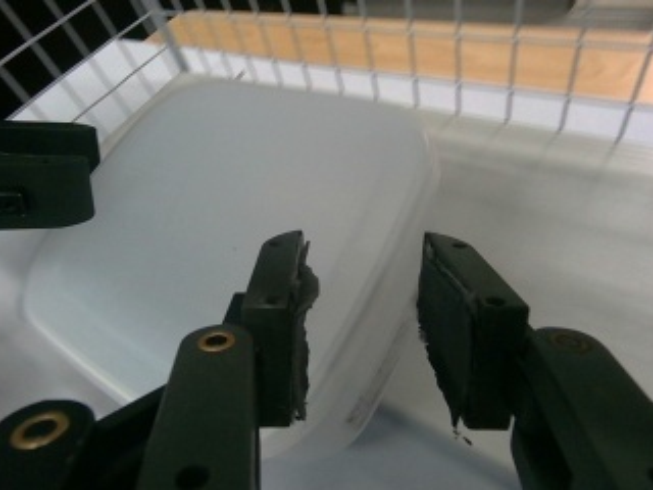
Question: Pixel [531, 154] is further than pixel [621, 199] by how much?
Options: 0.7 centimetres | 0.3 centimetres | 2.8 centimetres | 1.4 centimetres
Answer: 2.8 centimetres

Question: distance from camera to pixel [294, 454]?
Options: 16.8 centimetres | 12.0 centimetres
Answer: 16.8 centimetres

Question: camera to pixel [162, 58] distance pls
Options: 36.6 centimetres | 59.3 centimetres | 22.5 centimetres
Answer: 36.6 centimetres

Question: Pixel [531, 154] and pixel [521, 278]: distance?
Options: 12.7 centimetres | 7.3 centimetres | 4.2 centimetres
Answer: 7.3 centimetres

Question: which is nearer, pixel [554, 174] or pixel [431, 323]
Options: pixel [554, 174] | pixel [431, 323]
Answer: pixel [431, 323]

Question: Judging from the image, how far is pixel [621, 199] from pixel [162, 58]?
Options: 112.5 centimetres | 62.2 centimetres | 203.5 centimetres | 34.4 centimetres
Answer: 34.4 centimetres

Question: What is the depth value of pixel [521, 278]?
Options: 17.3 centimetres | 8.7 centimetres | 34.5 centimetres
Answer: 17.3 centimetres

